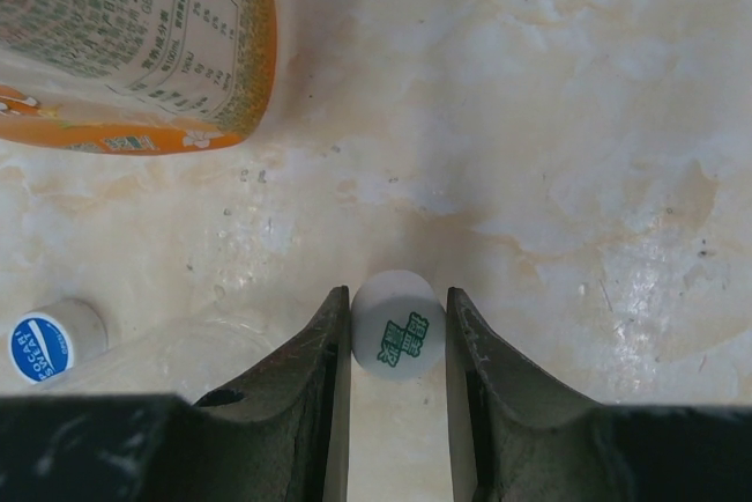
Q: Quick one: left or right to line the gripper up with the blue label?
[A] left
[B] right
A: A
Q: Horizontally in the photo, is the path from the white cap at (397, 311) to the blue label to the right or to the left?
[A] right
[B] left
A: B
